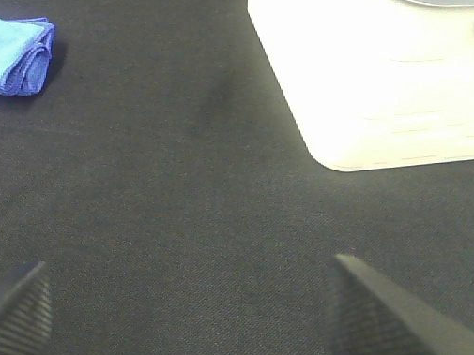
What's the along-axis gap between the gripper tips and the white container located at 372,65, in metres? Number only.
0.246

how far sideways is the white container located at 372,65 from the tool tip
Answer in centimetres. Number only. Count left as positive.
-14.2

